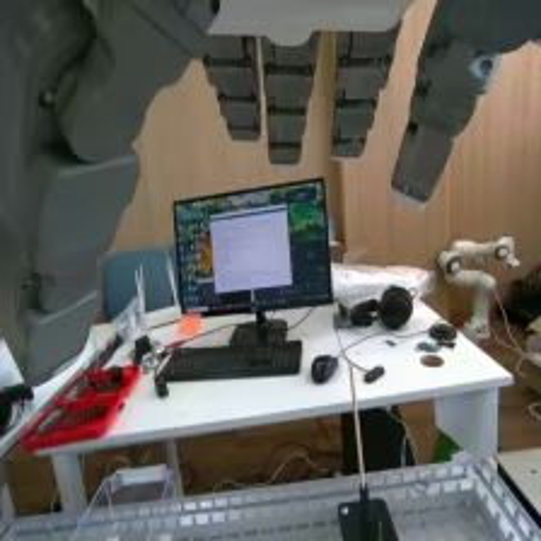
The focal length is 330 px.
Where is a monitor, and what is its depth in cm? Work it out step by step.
Pixel: (259, 249)
Endpoints: (177, 256), (326, 245)
Apparent size = sqrt((326 - 177)^2 + (256 - 245)^2) = 149 px
Actual size: about 53.2 cm
Depth = focal length * actual size / apparent size = 330 * 53.2 / 149 = 117.8 cm
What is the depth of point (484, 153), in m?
2.671
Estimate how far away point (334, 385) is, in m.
0.877
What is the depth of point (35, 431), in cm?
83.8
